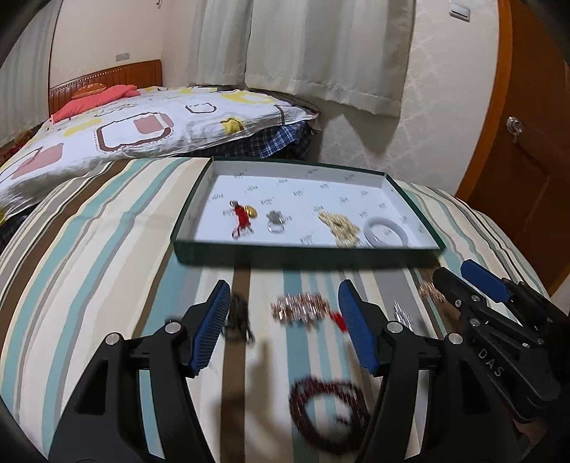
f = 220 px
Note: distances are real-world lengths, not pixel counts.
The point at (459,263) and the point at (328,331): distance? 25.6 cm
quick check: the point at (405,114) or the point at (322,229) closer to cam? the point at (322,229)
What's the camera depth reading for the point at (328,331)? 17.5 cm
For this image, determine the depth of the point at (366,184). 39.9 cm
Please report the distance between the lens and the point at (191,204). 25.5 cm
